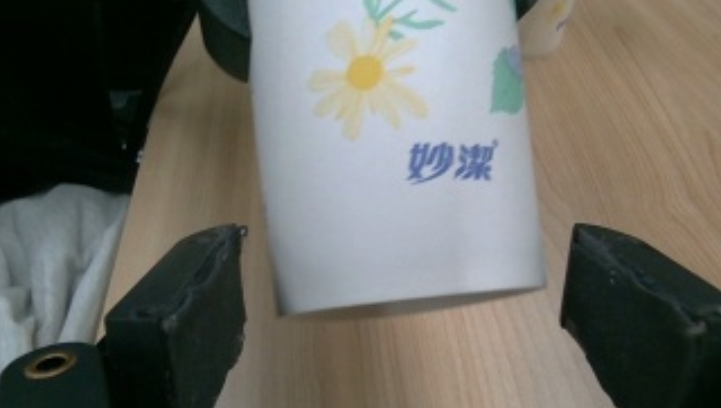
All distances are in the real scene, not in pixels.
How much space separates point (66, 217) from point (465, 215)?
0.961 feet

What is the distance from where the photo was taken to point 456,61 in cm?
9.8

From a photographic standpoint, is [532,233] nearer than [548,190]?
Yes

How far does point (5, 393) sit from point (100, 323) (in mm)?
226

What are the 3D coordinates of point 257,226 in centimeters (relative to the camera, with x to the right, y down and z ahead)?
(-5.9, 1.3, 28.5)

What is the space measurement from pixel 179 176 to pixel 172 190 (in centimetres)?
1.2

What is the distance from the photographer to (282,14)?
105mm

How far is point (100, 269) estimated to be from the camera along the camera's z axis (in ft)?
0.929

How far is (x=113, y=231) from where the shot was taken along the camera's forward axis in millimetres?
310

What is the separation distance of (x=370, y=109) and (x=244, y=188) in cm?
22.2

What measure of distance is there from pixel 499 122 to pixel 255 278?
19.0 centimetres

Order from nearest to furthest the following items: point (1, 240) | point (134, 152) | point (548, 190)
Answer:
point (548, 190)
point (1, 240)
point (134, 152)

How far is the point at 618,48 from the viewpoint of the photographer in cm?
34.6

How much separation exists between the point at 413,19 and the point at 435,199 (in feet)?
0.117

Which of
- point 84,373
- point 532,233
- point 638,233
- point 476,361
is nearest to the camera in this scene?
point 84,373

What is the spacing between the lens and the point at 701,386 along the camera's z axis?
6.6 cm

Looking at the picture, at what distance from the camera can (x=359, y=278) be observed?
0.313 ft

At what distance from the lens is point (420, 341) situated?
0.225 m

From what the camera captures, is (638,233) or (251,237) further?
(251,237)

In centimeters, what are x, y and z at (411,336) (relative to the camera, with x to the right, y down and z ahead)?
(2.4, 6.3, 22.7)

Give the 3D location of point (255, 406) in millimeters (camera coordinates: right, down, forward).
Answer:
(-47, 91, 216)

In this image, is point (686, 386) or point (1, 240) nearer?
point (686, 386)

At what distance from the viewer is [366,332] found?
232 millimetres
